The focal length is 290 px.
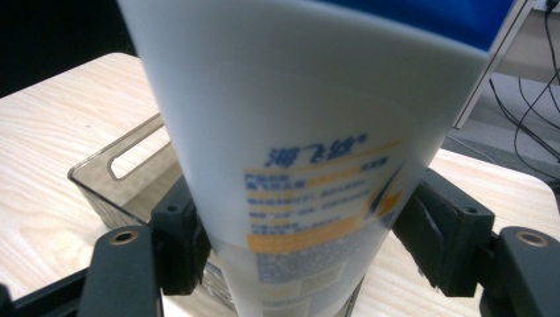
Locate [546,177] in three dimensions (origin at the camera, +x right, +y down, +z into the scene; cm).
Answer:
(115.2, 8.4, 123.2)

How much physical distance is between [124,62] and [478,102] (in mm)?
1796

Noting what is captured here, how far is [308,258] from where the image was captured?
0.065 m

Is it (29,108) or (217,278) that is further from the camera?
(29,108)

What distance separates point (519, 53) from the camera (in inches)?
44.92

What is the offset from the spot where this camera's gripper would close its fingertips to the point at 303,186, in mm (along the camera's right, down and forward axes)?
(-5, -2, -62)

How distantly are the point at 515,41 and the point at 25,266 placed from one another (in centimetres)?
154.9

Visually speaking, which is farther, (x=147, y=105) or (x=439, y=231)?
(x=147, y=105)

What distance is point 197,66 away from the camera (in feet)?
0.126

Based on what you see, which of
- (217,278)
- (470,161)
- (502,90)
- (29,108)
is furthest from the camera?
(502,90)

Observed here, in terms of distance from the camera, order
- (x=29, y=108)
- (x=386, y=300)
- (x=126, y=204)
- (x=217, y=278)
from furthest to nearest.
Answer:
1. (x=29, y=108)
2. (x=126, y=204)
3. (x=386, y=300)
4. (x=217, y=278)

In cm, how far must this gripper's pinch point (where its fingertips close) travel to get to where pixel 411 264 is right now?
22.6

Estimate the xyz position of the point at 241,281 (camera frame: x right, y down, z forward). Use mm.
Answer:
(-10, 32, 75)

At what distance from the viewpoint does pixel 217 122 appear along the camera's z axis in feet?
0.142

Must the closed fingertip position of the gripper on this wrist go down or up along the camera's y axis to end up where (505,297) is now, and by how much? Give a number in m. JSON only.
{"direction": "down", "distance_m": 0.024}

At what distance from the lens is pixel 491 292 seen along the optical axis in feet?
0.215

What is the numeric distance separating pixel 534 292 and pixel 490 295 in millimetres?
19

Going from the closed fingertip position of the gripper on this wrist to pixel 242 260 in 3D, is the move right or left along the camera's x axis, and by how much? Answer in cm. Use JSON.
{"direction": "left", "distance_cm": 1.8}

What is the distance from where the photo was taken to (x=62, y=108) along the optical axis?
1.495ft

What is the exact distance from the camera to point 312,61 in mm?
37

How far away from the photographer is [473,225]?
2.66 inches

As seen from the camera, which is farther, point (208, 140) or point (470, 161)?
point (470, 161)

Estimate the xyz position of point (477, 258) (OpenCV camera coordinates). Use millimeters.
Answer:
(48, 24, 69)

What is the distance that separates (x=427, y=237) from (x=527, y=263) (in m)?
0.023

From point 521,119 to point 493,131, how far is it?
21.3cm

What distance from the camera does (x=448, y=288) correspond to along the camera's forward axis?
72 mm
